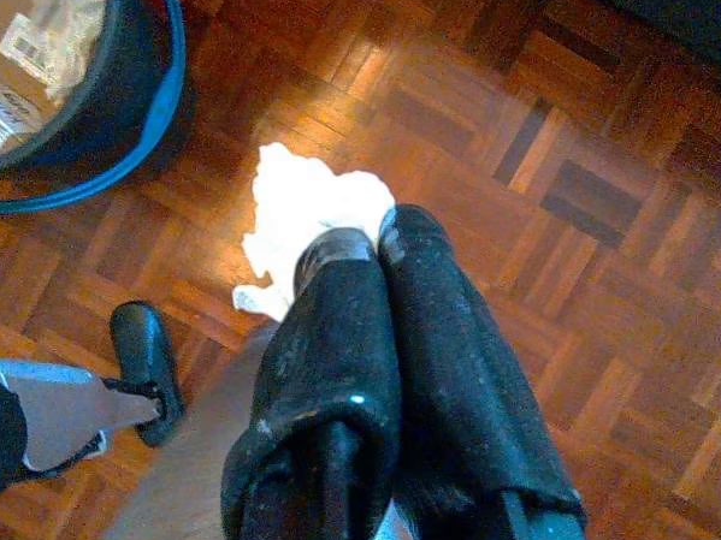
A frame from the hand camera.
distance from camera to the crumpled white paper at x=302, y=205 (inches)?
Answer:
4.1 in
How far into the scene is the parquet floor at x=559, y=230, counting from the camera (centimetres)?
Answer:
68.9 cm
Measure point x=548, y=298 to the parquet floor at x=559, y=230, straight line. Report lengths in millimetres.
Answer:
99 mm
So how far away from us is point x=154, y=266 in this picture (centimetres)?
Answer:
66.9 cm
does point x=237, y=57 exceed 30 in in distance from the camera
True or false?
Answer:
false
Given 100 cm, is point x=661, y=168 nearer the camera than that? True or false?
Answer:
true
